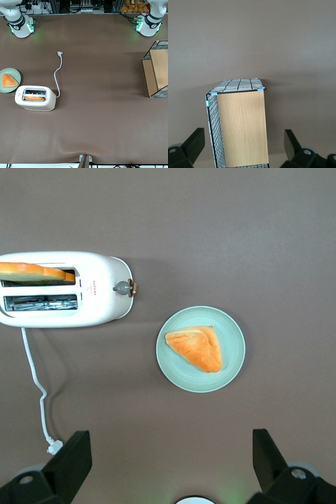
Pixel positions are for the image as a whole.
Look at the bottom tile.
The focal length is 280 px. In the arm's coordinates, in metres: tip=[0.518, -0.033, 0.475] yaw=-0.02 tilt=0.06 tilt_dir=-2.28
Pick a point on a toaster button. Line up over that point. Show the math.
Toaster button: at (123, 288)
Going straight down, the gripper lands at: (195, 321)
Error right in the image ≈ -0.118 m
Error up in the image ≈ 0.078 m
Image right, in the arm's axes = (cos(yaw), sin(yaw)) = (cos(-0.02), sin(-0.02)) = (1.000, -0.020)
Image up, in the arm's axes = (-sin(yaw), cos(yaw)) = (0.020, 1.000)
Move = error right × image right + error up × image up = -0.118 × (1.000, -0.020) + 0.078 × (0.020, 1.000) = (-0.116, 0.080) m
New position = tip + move = (0.518, -0.033) + (-0.116, 0.080) = (0.402, 0.047) m
Distance to move = √((-0.116)² + 0.080²) = 0.141 m
Already lined up (within 0.02 m)? 0.141 ≥ 0.02, so no
